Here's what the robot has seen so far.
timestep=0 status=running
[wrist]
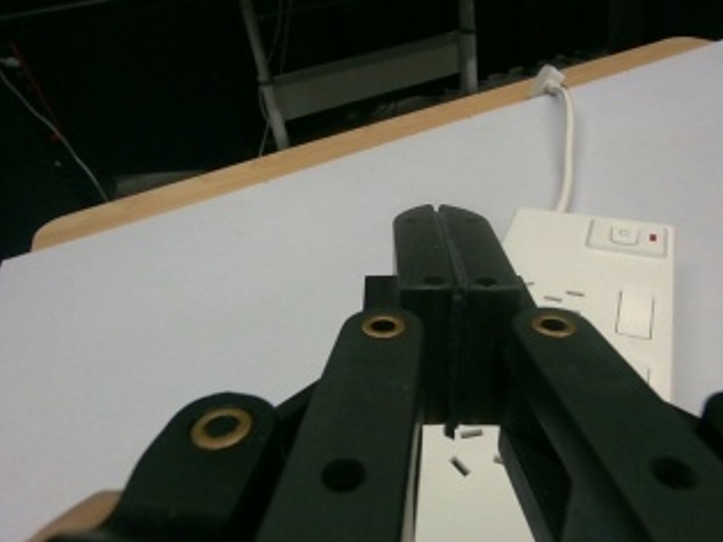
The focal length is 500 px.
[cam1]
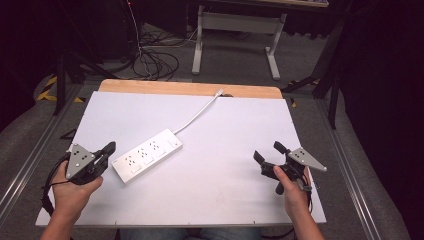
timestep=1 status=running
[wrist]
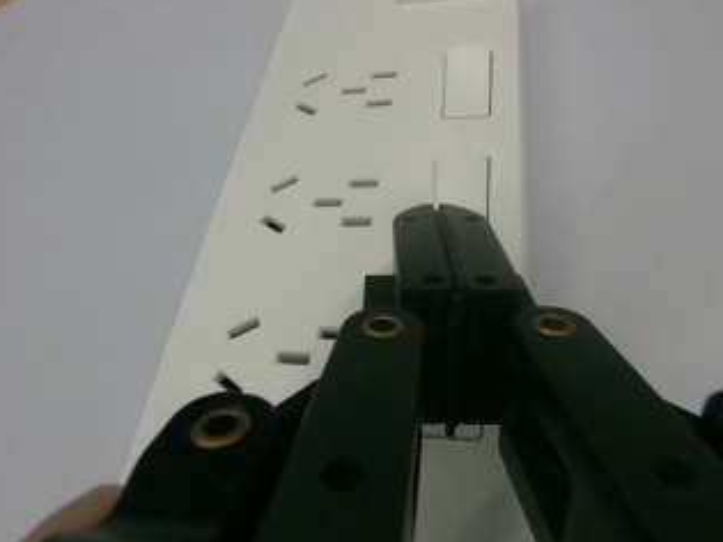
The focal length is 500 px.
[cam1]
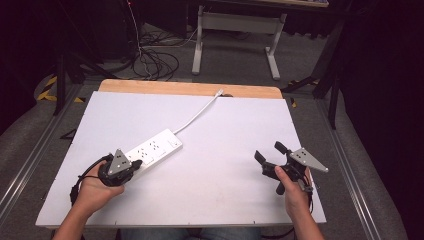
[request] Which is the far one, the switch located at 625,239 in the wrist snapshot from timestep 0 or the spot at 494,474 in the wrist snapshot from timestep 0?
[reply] The switch located at 625,239 in the wrist snapshot from timestep 0
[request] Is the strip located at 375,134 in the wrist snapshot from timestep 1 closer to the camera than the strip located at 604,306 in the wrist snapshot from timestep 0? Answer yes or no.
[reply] Yes
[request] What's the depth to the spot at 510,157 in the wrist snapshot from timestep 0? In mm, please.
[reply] ~391 millimeters
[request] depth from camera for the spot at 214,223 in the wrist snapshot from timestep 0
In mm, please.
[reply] ~381 millimeters
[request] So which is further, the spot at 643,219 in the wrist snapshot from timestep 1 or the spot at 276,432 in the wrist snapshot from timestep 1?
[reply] The spot at 643,219 in the wrist snapshot from timestep 1
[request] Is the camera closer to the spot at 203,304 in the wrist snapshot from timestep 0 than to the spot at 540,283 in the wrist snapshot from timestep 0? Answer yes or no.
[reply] No
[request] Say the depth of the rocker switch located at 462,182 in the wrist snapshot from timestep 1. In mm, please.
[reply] ~127 millimeters
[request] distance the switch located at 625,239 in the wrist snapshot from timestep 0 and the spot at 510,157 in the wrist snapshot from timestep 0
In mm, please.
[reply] ~164 millimeters
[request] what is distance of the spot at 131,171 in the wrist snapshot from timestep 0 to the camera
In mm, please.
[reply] ~1891 millimeters
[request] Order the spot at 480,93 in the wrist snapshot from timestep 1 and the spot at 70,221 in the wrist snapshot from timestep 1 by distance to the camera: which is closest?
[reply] The spot at 480,93 in the wrist snapshot from timestep 1
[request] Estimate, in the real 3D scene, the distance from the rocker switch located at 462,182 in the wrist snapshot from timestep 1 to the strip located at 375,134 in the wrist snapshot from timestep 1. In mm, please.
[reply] ~32 millimeters
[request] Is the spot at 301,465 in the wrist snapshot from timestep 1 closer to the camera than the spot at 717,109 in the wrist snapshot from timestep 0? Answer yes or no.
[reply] Yes
